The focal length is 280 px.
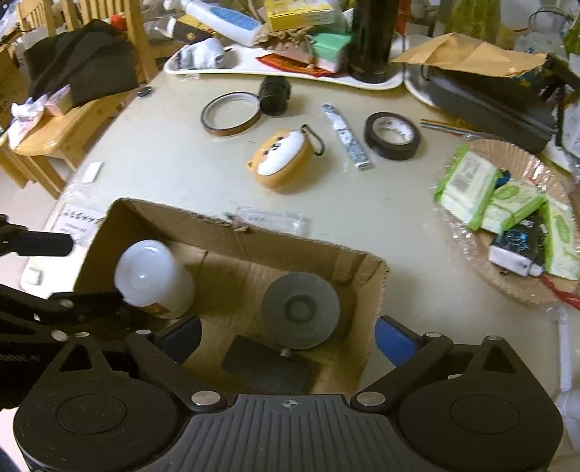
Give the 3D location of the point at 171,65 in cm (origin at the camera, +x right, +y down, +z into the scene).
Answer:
(-21.9, -32.0, 42.2)

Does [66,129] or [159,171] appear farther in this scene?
[66,129]

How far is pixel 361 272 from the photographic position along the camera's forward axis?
203 mm

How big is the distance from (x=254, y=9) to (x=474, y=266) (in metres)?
0.498

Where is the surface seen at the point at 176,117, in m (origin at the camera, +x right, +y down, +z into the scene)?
(-0.168, -0.179, 0.371)

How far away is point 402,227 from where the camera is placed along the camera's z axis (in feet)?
0.886

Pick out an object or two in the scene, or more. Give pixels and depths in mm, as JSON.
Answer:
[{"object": "cardboard box", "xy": [255, 233], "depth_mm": 202}, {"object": "flat black block", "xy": [268, 365], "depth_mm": 208}, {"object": "white-lidded jar", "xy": [154, 275], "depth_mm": 193}, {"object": "orange dog-shaped case", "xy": [281, 164], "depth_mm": 263}, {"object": "grey-faced roll", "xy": [299, 310], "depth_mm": 196}, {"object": "black flask", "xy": [371, 35], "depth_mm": 309}]

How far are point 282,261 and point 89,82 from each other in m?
0.669

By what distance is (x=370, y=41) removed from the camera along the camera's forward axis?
31.9 cm

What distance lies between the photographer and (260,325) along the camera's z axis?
0.755 feet

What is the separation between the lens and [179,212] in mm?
206

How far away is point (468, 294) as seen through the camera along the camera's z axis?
0.764 feet

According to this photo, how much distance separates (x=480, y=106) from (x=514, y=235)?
174mm

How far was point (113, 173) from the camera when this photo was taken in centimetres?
33.3

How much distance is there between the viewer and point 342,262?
20.0cm

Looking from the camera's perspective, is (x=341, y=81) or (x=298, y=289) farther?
(x=341, y=81)

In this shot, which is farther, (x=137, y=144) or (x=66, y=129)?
(x=66, y=129)

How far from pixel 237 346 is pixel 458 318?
203mm
